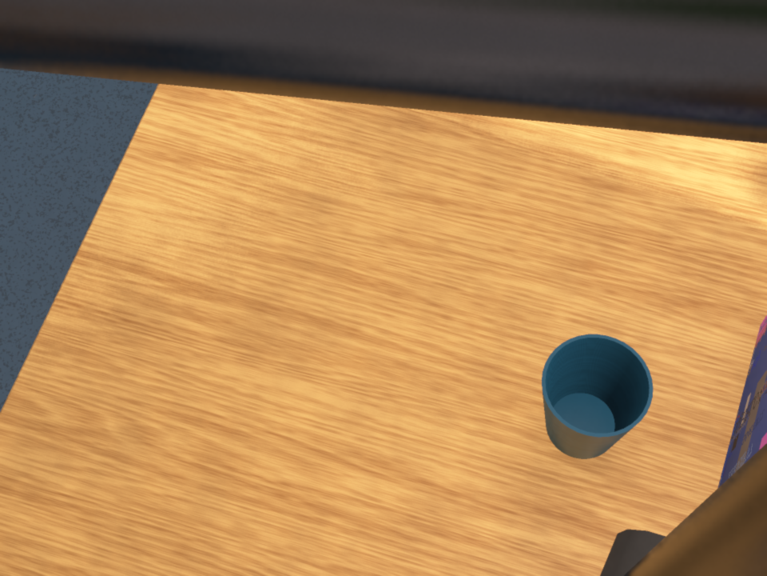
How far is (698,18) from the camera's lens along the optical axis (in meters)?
0.275

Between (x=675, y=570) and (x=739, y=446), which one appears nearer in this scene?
(x=675, y=570)

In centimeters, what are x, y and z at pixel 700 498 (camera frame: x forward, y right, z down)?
(98.9, 26.2, 17.4)

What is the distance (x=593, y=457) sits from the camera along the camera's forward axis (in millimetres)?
1001

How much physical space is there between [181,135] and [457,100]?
86.7 centimetres

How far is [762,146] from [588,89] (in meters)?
0.908

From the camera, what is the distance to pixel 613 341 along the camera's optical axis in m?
0.956

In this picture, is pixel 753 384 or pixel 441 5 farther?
pixel 753 384

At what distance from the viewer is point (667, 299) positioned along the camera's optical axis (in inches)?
42.22

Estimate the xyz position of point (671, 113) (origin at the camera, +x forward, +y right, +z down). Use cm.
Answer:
(29.2, 7.1, -4.3)

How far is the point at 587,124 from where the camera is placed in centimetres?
31.4

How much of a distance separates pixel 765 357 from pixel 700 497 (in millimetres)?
128

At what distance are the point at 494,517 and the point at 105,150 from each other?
47.29 inches

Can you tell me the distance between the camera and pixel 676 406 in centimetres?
102.6

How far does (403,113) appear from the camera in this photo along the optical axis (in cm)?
116.8

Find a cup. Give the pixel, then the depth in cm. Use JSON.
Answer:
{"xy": [594, 394], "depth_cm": 102.4}

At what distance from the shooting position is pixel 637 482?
0.995 meters

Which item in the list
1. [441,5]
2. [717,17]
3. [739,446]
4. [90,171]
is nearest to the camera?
[717,17]
